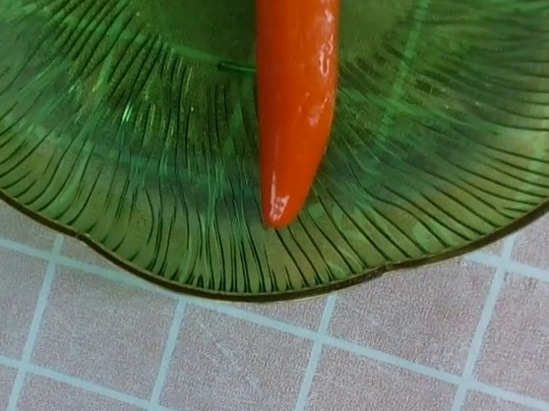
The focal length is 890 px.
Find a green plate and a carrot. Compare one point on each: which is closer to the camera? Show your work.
Green plate: pixel (76, 19), depth ≈ 30.6 cm
Carrot: pixel (303, 33), depth ≈ 26.9 cm
Comparison: 26.9 < 30.6
Closer to the camera: carrot
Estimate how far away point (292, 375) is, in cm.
29.9
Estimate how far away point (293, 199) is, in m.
0.283
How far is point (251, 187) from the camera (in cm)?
29.7
